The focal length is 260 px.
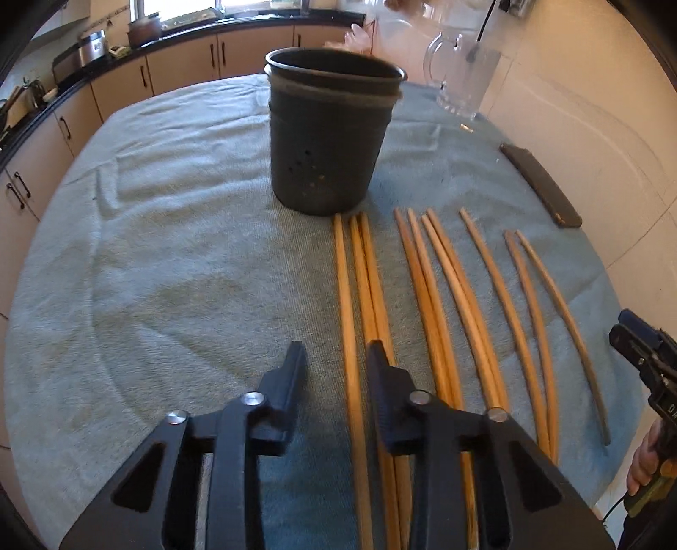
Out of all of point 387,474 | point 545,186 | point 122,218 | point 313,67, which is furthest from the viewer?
point 545,186

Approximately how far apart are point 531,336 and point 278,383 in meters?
0.180

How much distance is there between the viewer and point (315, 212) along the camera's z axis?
17.2cm

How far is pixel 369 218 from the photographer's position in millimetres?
183

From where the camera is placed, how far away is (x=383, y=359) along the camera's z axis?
0.345 ft

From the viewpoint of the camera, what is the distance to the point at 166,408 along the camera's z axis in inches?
4.03

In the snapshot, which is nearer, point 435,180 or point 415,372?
point 415,372

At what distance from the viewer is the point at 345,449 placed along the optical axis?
108 mm

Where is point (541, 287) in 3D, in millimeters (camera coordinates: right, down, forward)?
(181, 5, 177)

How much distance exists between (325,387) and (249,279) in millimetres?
75

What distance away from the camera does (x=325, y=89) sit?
0.096 m

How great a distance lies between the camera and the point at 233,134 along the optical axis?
221mm

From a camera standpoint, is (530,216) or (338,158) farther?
(530,216)

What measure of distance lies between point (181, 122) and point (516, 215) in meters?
0.399

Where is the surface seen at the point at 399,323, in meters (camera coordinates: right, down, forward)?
(0.036, 0.024, 0.146)

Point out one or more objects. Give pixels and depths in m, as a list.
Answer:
- blue-grey towel (168,274): 0.139 m
- dark utensil holder (331,140): 0.124 m
- wooden chopsticks (427,297): 0.151 m

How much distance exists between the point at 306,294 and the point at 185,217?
0.109 meters

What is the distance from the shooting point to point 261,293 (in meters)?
0.143
